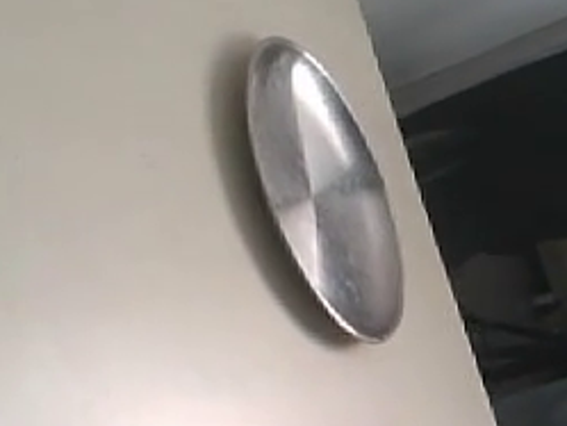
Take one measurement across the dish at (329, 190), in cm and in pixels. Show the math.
Actual size: about 19.6 cm
Opposite edges: (267, 39), (380, 339)
Apparent size = sqrt((380 - 267)^2 + (339 - 39)^2) = 321 px
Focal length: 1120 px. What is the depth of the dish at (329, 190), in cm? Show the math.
Depth = focal length * actual size / apparent size = 1120 * 19.6 / 321 = 68.4 cm
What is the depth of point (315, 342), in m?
0.640
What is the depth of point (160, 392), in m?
0.485
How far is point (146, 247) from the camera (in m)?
0.512
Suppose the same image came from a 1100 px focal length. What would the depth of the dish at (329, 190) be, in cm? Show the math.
Depth = focal length * actual size / apparent size = 1100 * 19.6 / 321 = 67.2 cm
